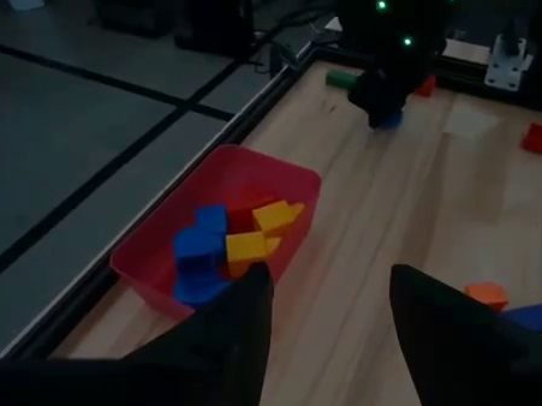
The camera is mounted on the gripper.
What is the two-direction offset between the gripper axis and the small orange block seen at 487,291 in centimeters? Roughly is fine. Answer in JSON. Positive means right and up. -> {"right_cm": 16, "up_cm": -13}
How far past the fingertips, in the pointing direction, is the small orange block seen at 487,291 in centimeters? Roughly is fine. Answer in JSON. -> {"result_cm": 21}
